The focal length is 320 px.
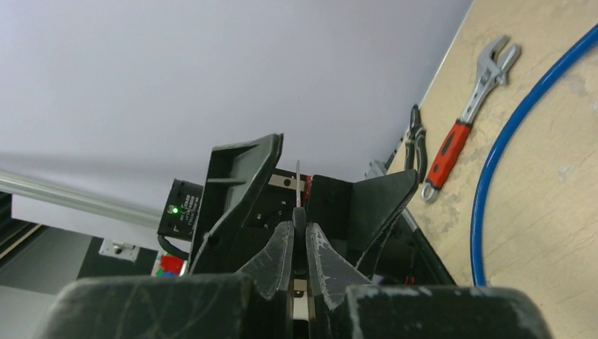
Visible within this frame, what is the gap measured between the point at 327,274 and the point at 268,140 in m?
0.102

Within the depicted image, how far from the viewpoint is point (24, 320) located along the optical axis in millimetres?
2613

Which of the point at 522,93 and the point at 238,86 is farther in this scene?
the point at 238,86

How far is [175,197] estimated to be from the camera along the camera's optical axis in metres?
0.297

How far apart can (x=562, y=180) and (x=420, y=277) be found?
0.225 meters

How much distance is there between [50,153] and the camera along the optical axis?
69.8 centimetres

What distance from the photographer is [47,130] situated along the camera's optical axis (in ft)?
2.218

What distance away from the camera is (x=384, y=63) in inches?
25.57

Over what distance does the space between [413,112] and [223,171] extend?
0.491 m

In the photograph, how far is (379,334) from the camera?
29mm

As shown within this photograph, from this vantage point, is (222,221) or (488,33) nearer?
(222,221)

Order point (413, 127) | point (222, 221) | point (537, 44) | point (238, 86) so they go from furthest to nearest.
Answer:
point (238, 86) → point (413, 127) → point (537, 44) → point (222, 221)

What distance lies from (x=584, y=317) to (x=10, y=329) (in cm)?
357.3

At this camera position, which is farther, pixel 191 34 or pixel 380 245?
pixel 191 34

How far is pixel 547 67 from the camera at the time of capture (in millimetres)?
362

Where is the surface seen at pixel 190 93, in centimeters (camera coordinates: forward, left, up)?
(65.6, 22.0, 15.4)

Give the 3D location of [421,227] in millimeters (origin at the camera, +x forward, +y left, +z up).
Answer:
(507, -196, -93)

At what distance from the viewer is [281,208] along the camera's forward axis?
263 mm

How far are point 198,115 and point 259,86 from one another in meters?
0.143

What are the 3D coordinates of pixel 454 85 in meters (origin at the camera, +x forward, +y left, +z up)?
(0.530, -0.259, 0.139)

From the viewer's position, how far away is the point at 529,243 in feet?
1.050

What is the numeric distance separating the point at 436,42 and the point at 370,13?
0.147 m

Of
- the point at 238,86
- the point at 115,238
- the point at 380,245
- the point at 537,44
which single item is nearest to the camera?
the point at 380,245
